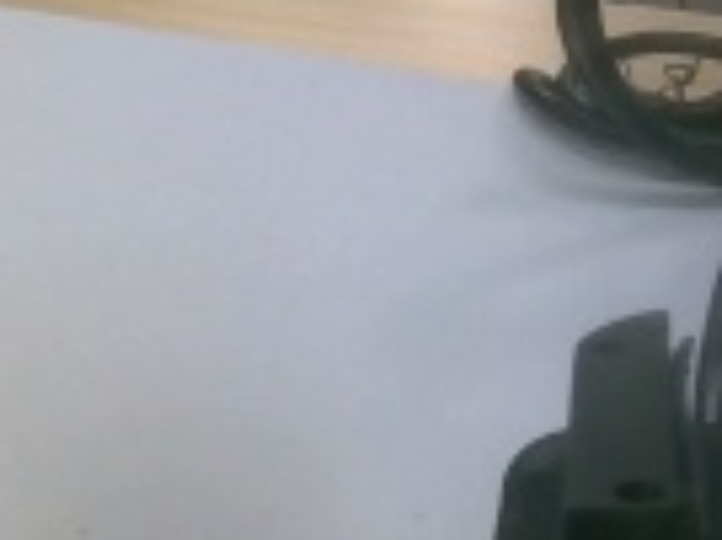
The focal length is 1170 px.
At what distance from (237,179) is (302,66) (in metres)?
0.06

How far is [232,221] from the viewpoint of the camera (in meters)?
0.31

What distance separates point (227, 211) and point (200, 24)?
0.15 m

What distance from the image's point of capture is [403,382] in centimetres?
24.9

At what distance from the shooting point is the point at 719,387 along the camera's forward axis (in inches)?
7.56

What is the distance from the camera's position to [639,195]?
11.43 inches

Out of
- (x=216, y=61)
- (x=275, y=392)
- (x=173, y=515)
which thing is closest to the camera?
(x=173, y=515)

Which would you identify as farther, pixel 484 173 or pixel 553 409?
pixel 484 173

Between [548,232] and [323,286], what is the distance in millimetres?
55

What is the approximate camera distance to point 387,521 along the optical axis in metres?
0.22

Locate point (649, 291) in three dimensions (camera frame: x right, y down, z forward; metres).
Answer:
(0.065, 0.005, 0.258)

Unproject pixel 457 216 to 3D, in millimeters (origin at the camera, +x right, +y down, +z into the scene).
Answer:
(25, -13, 296)

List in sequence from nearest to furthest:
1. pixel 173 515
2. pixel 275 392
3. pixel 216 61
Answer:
pixel 173 515
pixel 275 392
pixel 216 61

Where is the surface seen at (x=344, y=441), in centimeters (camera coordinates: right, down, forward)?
(-0.2, 3.5, 23.9)

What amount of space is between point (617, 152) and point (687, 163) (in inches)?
1.12

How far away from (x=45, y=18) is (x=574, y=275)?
234 mm

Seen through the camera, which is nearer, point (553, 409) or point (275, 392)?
point (553, 409)

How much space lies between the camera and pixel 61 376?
0.27 meters

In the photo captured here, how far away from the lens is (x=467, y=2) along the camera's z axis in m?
0.43

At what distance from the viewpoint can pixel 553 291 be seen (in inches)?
10.41

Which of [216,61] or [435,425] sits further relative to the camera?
[216,61]

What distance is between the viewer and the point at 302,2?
44.9 cm

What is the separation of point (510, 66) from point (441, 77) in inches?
1.61
